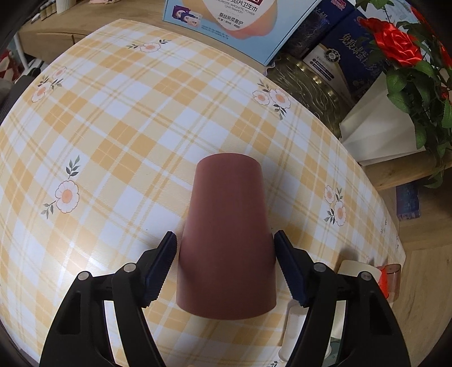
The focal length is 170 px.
**In a swap of the terracotta cup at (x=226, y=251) and the white flower vase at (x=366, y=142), is the terracotta cup's trip across the image toward the right or left?**
right

**If the terracotta cup and the white flower vase exchange spots in this image, where does the terracotta cup sit relative to the white flower vase, left or right?**
right

**If both were identical tools, which would look larger to this wrist camera, the terracotta cup or the white flower vase?**
the terracotta cup

**If something moved straight from the lens to each object at the same pace, which trip, to the white flower vase or the terracotta cup, would be slower?**
the white flower vase

